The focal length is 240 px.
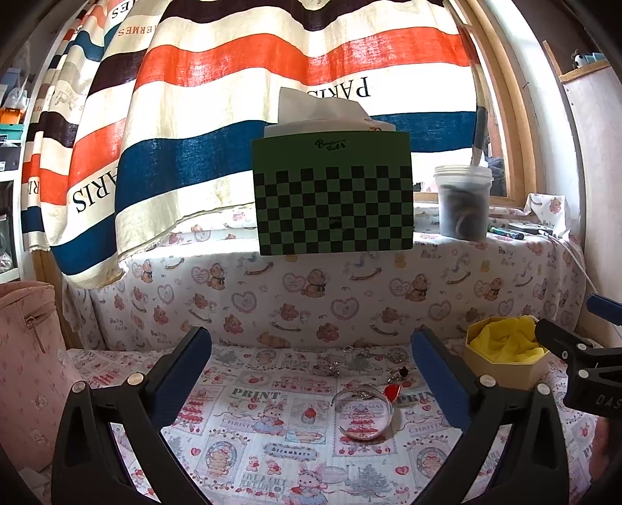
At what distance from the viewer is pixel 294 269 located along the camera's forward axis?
29.1 cm

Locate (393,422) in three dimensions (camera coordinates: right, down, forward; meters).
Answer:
(0.079, 0.153, 0.176)

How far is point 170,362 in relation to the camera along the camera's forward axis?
7.2 centimetres

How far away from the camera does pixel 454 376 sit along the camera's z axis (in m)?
0.065

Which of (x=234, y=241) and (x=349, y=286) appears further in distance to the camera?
(x=234, y=241)

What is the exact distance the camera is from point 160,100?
189 mm

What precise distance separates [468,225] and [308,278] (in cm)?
23.4

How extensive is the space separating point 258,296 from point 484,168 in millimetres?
361

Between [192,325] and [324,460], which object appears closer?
[324,460]

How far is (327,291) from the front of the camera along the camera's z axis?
296mm

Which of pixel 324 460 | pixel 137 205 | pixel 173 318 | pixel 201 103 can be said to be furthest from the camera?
pixel 173 318

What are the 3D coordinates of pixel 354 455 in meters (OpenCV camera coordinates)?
(0.037, 0.161, 0.145)

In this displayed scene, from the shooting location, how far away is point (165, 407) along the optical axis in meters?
0.059

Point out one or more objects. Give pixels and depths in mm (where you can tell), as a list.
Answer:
- red pendant [391, 391]: 217 mm
- pink bag [27, 369]
- green checkered tissue box [332, 194]: 243 mm
- clear glass bangle [364, 414]
- plastic jar [463, 202]: 272 mm

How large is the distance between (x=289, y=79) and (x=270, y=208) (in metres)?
0.224

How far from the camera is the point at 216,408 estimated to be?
0.197 m

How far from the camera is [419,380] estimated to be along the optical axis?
227 millimetres

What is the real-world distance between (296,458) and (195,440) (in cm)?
9.5
